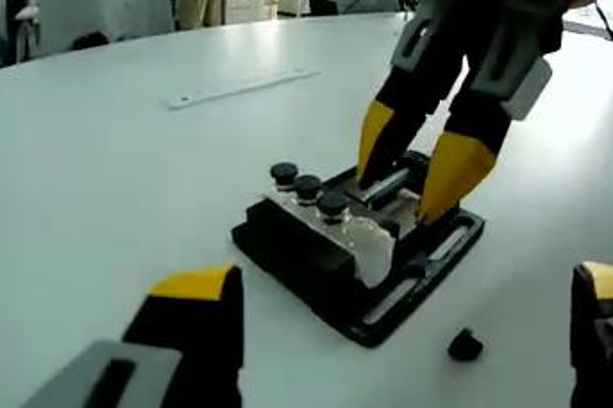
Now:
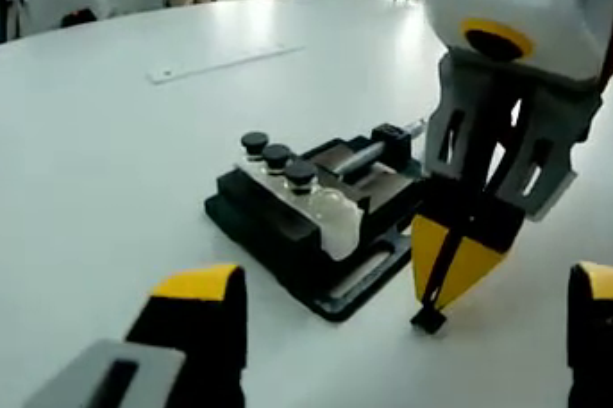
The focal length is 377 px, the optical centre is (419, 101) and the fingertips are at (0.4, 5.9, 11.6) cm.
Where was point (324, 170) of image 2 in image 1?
[353, 199]
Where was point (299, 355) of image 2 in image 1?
[334, 380]
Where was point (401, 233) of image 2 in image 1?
[429, 258]
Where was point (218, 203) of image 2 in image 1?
[247, 232]
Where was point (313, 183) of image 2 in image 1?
[345, 213]
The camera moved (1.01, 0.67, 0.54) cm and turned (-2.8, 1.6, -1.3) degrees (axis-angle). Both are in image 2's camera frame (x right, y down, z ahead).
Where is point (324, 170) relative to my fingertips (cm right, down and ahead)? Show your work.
In image 1: (353, 199)
Lens distortion: too large to triangulate
Depth by eye ≈ 24.3 cm
Right of the camera ≈ -6.3 cm
Down from the camera ≈ 4.6 cm
Offset = (right, down, depth) − fingertips = (-6.3, 4.6, 24.3) − (0.4, 5.9, 11.6) = (-6.7, -1.3, 12.7) cm
Would closing now pinch that exact spot? no
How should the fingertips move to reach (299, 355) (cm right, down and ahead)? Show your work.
In image 1: (334, 380)
Lens distortion: too large to triangulate
Depth by eye ≈ 15.2 cm
Right of the camera ≈ -6.1 cm
Down from the camera ≈ 12.8 cm
Offset = (right, down, depth) − fingertips = (-6.1, 12.8, 15.2) − (0.4, 5.9, 11.6) = (-6.5, 6.9, 3.6) cm
Would closing now pinch that exact spot? no
